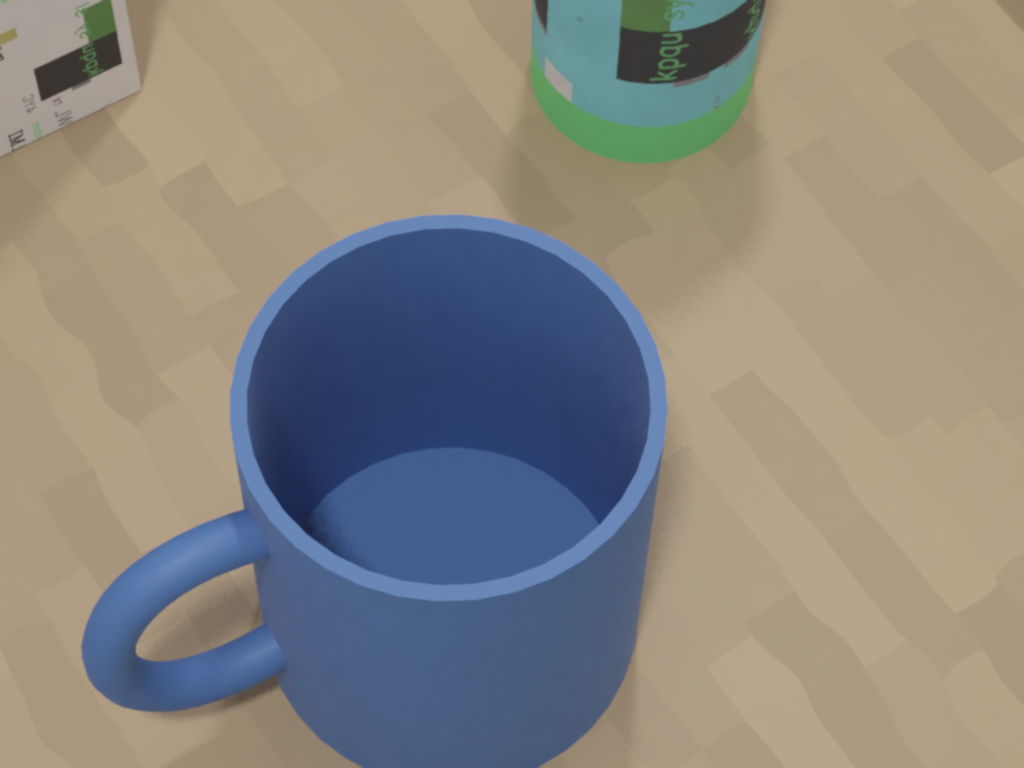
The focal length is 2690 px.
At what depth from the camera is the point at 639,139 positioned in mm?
604

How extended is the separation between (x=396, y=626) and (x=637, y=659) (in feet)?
0.316

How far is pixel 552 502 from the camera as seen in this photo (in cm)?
56.7

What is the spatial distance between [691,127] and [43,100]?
5.72 inches

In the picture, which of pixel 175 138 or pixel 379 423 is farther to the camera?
pixel 175 138

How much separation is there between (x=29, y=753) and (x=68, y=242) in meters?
0.121

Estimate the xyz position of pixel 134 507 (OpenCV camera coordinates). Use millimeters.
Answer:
(-80, 26, 569)

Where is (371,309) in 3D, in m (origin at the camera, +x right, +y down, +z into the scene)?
(-0.027, -0.014, 0.514)

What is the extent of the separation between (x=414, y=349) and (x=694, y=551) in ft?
0.259

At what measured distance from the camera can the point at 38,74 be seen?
1.944 ft

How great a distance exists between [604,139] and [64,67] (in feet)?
0.399

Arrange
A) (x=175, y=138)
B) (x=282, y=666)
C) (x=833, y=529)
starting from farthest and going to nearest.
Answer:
1. (x=175, y=138)
2. (x=833, y=529)
3. (x=282, y=666)

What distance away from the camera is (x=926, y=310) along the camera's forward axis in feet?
1.952

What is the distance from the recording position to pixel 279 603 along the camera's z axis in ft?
1.638

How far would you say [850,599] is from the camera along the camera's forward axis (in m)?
0.562

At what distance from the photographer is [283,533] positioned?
0.464 meters

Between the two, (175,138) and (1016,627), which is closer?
(1016,627)

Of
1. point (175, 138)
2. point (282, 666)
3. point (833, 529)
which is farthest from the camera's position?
point (175, 138)

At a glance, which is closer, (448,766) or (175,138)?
(448,766)

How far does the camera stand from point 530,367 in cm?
53.4

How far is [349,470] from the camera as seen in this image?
1.857ft

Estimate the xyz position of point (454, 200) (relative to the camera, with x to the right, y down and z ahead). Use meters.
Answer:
(-0.013, -0.041, 0.607)
